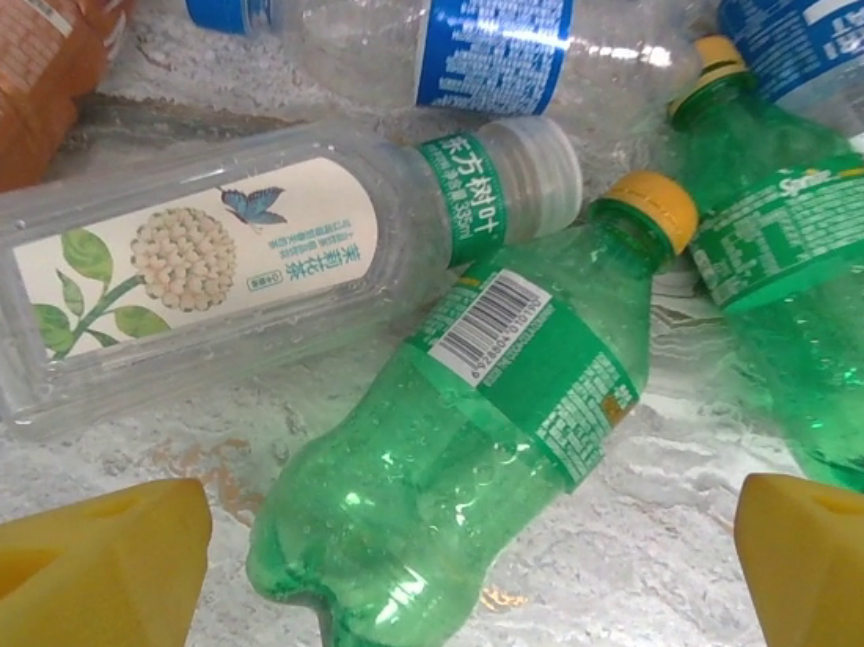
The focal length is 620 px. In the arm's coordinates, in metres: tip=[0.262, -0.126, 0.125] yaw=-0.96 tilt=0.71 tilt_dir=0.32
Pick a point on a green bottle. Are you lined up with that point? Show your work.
Green bottle: at (487, 420)
Spot straight below the gripper: (416, 480)
Error right in the image ~ 0.017 m
Error up in the image ~ 0.014 m
Image right, in the arm's axes = (cos(yaw), sin(yaw)) = (cos(-0.96), sin(-0.96)) = (0.574, -0.819)
Image up, in the arm's axes = (-sin(yaw), cos(yaw)) = (0.819, 0.574)
Move = error right * image right + error up * image up = 0.017 * (0.574, -0.819) + 0.014 * (0.819, 0.574) = (0.021, -0.006) m
New position = tip + move = (0.262, -0.126) + (0.021, -0.006) = (0.283, -0.132) m
Distance to move = sqrt(0.021**2 + (-0.006)**2) = 0.022 m
Lined up (within 0.02 m)? 0.022 >= 0.02, so no
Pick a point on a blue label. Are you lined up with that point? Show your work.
Blue label: at (501, 11)
Spot straight below the gripper: (416, 480)
Error right in the image ~ 0.023 m
Error up in the image ~ 0.127 m
Image right, in the arm's axes = (cos(yaw), sin(yaw)) = (cos(-0.96), sin(-0.96)) = (0.574, -0.819)
Image up, in the arm's axes = (-sin(yaw), cos(yaw)) = (0.819, 0.574)
Move = error right * image right + error up * image up = 0.023 * (0.574, -0.819) + 0.127 * (0.819, 0.574) = (0.117, 0.054) m
New position = tip + move = (0.262, -0.126) + (0.117, 0.054) = (0.379, -0.072) m
Distance to move = sqrt(0.117**2 + 0.054**2) = 0.129 m
Lined up (within 0.02 m)? 0.129 >= 0.02, so no
